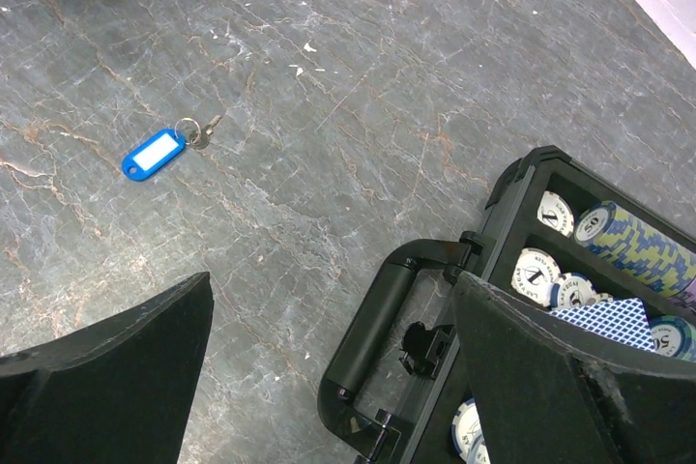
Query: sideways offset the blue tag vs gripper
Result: Close to 0.122 m to the left.
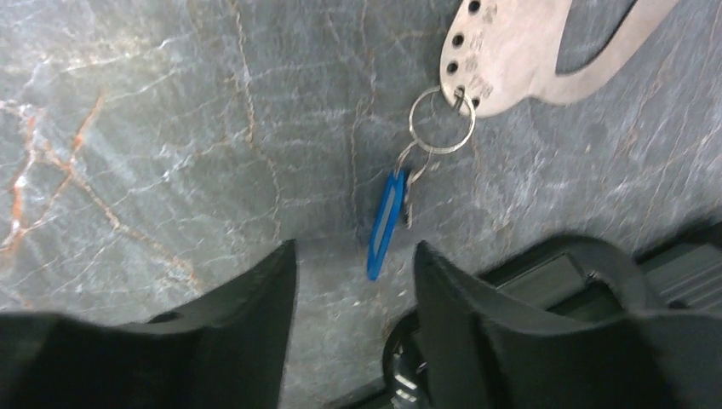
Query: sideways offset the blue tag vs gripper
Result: Close to 0.013 m to the right.
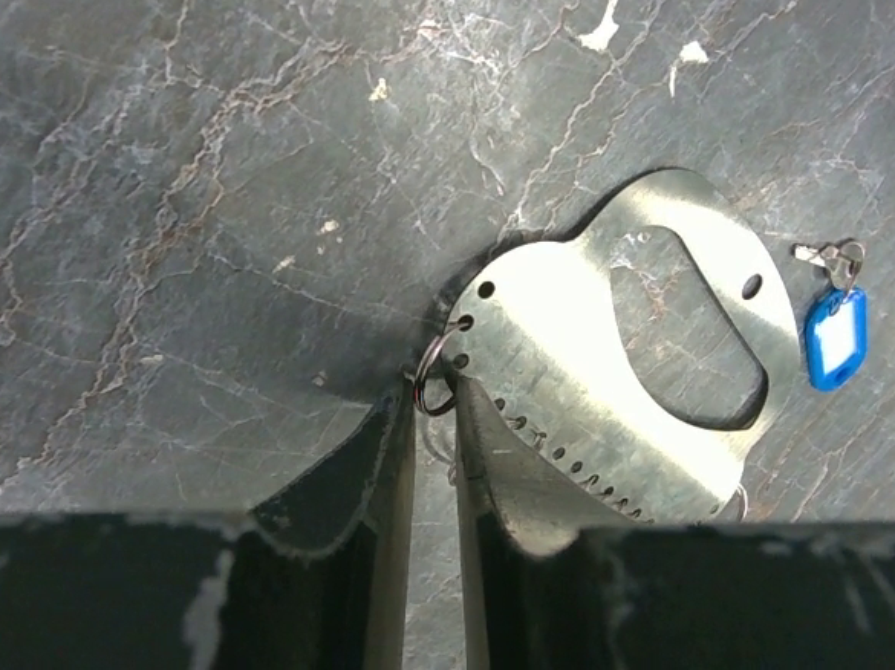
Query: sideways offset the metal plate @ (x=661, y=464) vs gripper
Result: Close to 0.070 m to the right.
